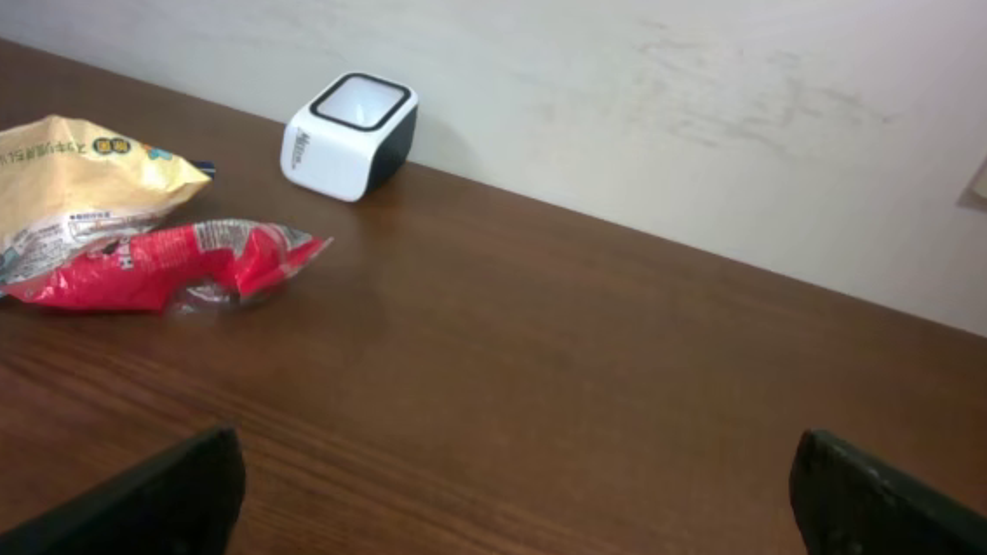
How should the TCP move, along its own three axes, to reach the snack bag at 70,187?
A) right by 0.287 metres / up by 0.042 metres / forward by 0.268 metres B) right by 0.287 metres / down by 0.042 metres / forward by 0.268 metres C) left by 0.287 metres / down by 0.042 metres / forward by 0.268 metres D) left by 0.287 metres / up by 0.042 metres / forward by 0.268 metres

C)

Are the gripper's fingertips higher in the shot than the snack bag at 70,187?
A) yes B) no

B)

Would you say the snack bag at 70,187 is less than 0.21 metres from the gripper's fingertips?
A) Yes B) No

B)

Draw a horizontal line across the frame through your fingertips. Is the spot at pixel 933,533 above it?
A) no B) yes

A)

